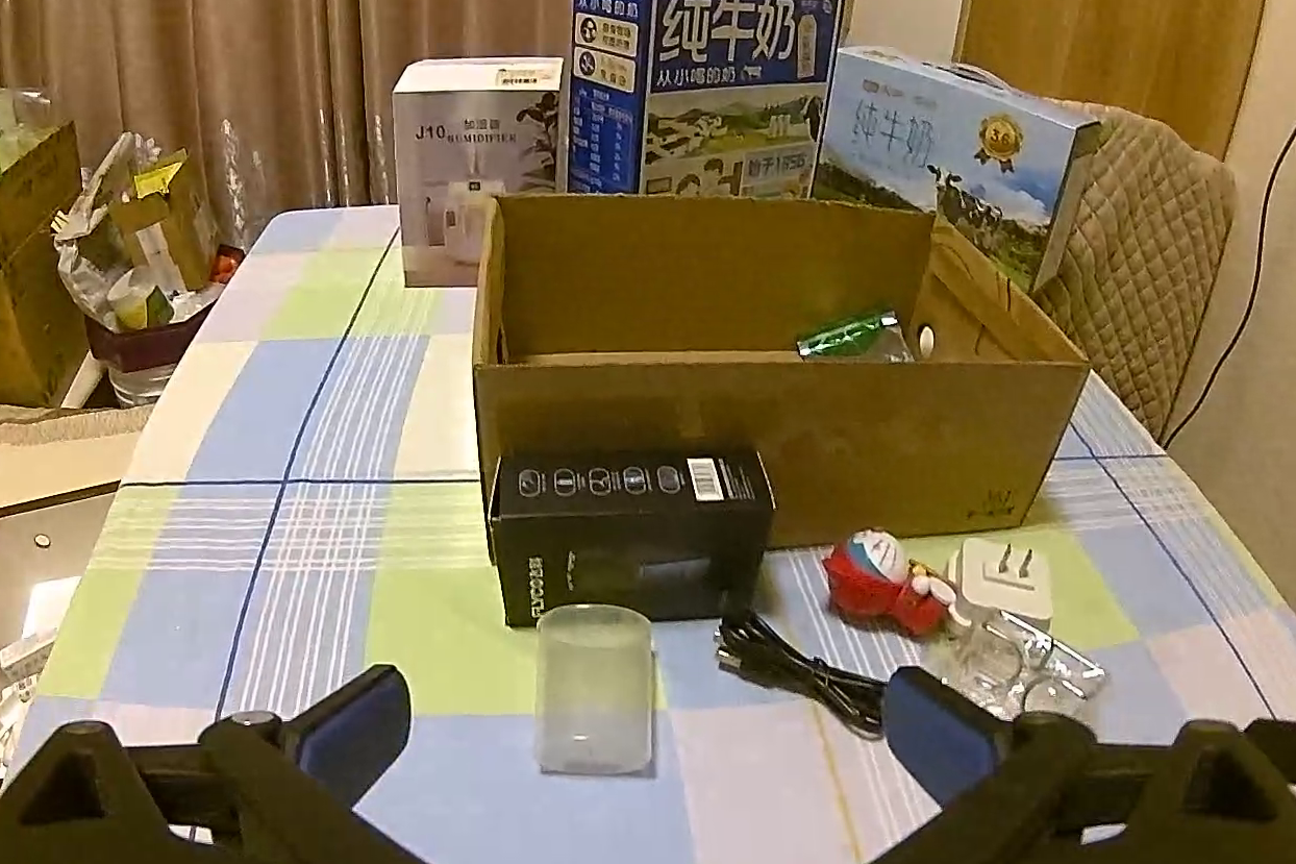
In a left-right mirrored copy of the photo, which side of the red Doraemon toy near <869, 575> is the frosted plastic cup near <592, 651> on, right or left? right
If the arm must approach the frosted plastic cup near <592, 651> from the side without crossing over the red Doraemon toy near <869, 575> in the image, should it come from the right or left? left
